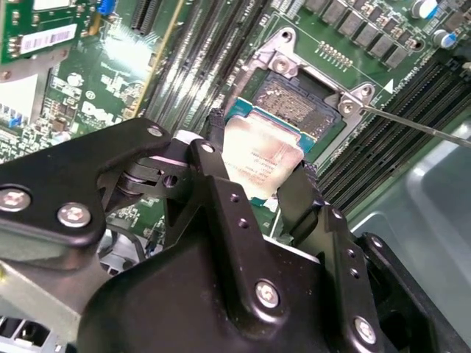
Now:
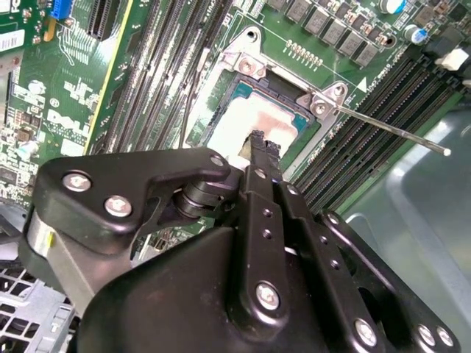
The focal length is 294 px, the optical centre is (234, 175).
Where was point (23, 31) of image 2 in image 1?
[75, 25]
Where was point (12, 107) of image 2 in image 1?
[49, 98]
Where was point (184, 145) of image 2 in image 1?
hidden
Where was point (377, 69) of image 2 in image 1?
[404, 71]
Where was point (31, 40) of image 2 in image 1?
[80, 34]
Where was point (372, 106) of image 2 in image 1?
[397, 107]
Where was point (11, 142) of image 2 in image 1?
[44, 132]
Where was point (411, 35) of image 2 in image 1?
[440, 40]
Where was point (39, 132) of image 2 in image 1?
[72, 122]
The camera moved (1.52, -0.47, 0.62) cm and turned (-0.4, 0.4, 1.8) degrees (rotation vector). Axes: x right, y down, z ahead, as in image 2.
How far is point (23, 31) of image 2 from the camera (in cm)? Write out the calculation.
Same point in image 1: (75, 25)
Lens distortion: small
With the camera's turn undone = (75, 25) rotated by (0.4, -0.4, -1.8) degrees = (67, 27)
Shift in x = 67 - 23 = 44 px
Pixels from centre = 67 - 234 = -167 px
Depth = (focal length · move right - pixels from centre · move ahead) / shift = (294 · 1.52 - (-167) · 0.62) / 44 = (446.88 - (-103.54)) / 44 = 550.42 / 44 = 12.5 cm
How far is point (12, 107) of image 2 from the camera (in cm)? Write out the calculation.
Same point in image 1: (49, 98)
Lens distortion: small
With the camera's turn undone = (49, 98) rotated by (0.4, -0.4, -1.8) degrees = (43, 101)
Shift in x = 43 - 12 = 31 px
Pixels from centre = 43 - 234 = -191 px
Depth = (focal length · move right - pixels from centre · move ahead) / shift = (294 · 1.52 - (-191) · 0.62) / 31 = (446.88 - (-118.42)) / 31 = 565.3 / 31 = 18.2 cm
